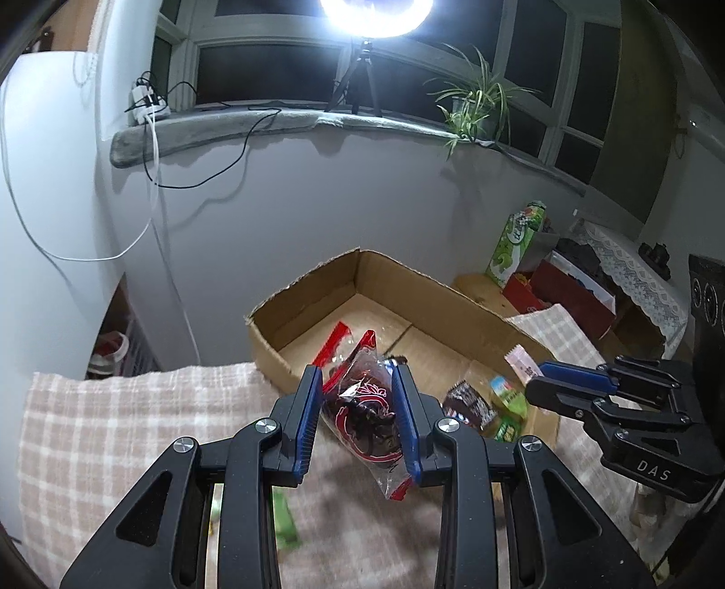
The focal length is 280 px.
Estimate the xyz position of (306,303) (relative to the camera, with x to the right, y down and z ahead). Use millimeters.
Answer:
(-51, 3, 274)

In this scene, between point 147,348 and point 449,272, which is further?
point 449,272

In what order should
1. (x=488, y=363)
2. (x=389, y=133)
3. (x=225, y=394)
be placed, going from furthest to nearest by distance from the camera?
(x=389, y=133)
(x=488, y=363)
(x=225, y=394)

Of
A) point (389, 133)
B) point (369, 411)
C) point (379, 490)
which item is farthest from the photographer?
point (389, 133)

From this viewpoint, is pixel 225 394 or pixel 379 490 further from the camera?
pixel 225 394

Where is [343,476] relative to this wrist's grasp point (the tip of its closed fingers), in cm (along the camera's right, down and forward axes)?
(-1.1, 9.9, 5.2)

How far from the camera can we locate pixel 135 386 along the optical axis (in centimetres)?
19.2

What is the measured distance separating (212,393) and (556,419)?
0.294m

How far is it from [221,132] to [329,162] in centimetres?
22.9

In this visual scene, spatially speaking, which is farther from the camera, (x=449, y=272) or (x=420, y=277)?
(x=449, y=272)

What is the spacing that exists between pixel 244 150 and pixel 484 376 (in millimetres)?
540

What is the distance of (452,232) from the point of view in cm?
75.5

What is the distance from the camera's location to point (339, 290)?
314mm

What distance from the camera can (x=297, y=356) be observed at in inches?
10.11

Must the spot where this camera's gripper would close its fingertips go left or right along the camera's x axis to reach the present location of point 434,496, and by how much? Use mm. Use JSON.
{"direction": "right", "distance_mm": 58}

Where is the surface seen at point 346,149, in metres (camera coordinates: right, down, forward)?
(-0.023, -0.312, 0.512)

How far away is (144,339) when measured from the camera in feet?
2.016

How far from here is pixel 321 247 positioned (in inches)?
25.36

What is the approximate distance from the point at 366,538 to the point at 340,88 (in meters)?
0.725

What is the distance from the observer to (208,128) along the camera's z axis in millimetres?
387

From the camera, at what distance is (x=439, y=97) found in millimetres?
545

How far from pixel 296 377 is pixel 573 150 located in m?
2.333

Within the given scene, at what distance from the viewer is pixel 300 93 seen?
0.979 metres

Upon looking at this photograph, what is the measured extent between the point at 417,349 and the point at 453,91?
0.656 metres

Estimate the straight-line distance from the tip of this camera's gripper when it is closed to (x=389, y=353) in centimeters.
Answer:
15.2

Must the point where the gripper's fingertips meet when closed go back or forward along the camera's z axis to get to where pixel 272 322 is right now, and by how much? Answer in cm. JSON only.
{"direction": "forward", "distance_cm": 10.9}

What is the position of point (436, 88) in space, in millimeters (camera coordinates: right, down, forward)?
(404, -1092, 1079)
